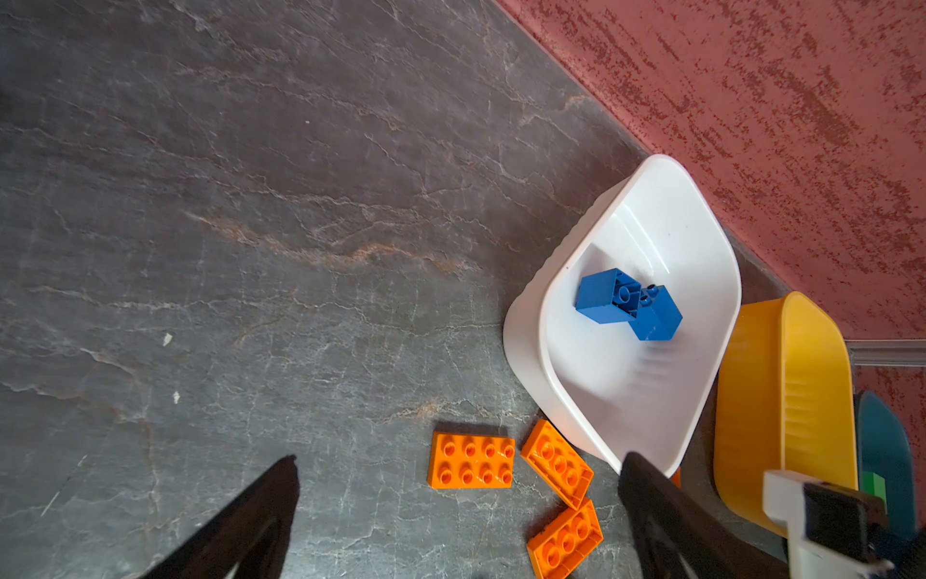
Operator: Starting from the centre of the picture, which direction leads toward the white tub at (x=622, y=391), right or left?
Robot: right
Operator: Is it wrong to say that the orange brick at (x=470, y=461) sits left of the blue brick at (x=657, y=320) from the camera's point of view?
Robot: no
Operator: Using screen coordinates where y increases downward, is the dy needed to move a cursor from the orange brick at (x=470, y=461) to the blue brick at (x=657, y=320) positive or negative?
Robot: negative
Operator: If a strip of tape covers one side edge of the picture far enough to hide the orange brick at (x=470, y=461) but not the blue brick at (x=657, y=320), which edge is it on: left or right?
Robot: left
